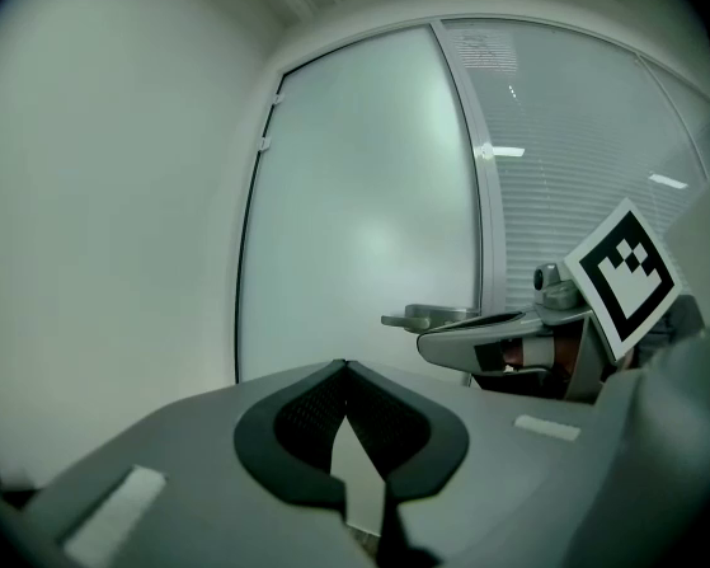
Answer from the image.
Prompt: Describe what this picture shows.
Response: A wide-angle view over a dark-tipped gripper shows a frosted glass door with a handle, a pale wall on the left, window blinds behind glass on the right, and another gripper-like device carrying a black-and-white square marker.

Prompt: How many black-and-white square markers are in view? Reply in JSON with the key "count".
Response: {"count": 1}

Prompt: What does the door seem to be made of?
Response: It seems to be made of frosted glass.

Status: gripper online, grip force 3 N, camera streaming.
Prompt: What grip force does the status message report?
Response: 3 N

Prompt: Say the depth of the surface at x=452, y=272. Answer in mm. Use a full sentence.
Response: From the lens, the surface at x=452, y=272 is about 436 millimeters away.

